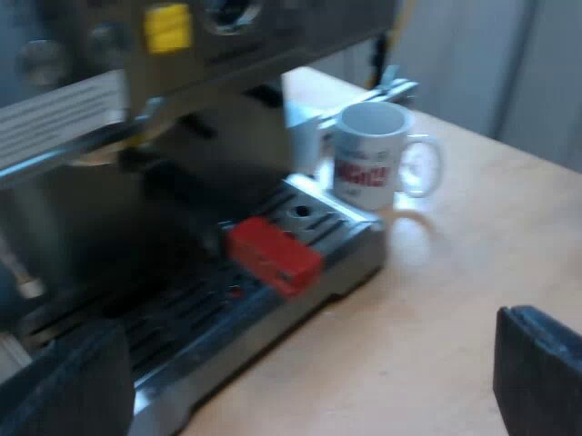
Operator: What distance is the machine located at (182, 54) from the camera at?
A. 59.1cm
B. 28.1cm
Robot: B
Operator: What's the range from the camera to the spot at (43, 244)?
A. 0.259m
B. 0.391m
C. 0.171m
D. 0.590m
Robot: B
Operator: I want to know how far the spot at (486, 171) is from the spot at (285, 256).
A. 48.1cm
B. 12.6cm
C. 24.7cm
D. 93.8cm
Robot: A
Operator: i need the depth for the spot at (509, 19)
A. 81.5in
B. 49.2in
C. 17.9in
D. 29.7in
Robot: B
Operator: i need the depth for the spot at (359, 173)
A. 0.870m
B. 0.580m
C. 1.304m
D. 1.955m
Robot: B
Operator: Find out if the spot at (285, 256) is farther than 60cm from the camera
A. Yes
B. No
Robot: B
